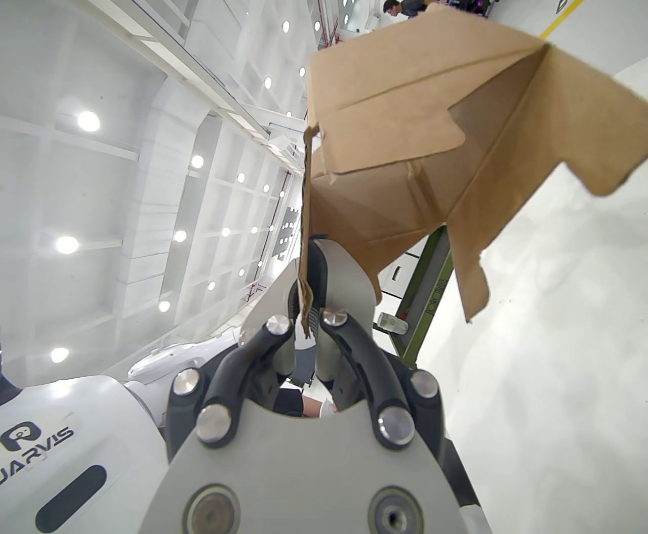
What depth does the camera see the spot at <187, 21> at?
Roughly 333.6cm from the viewpoint.
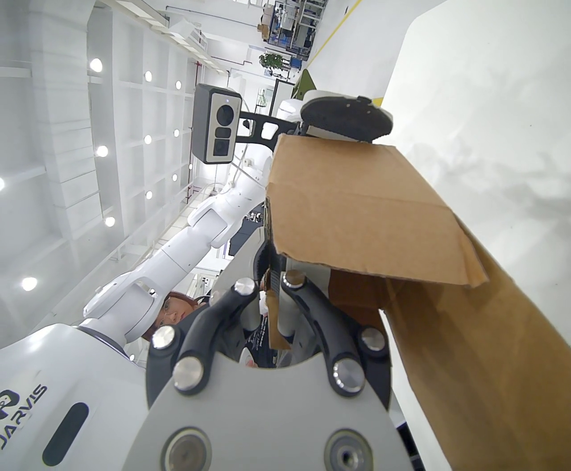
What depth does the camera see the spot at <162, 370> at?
Roughly 6.1cm from the viewpoint.
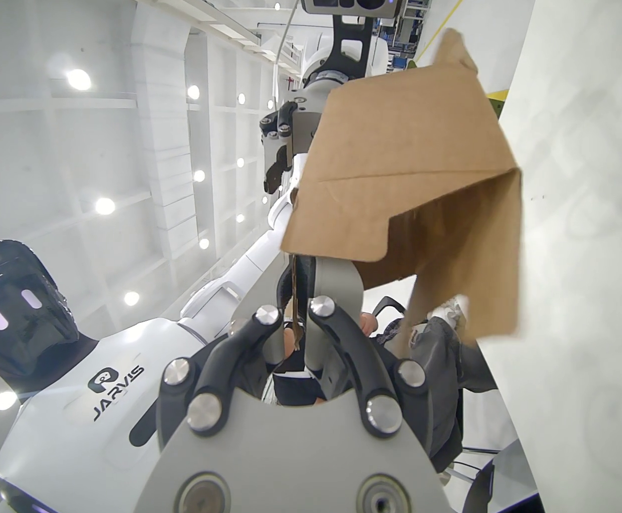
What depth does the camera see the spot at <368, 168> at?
Roughly 9.8cm from the viewpoint.
